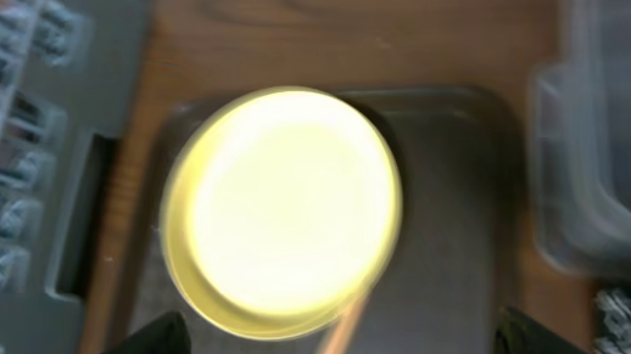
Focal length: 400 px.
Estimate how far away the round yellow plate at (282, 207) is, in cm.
29.2
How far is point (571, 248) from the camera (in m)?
0.24
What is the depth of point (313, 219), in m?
0.29
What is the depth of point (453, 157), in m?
0.28
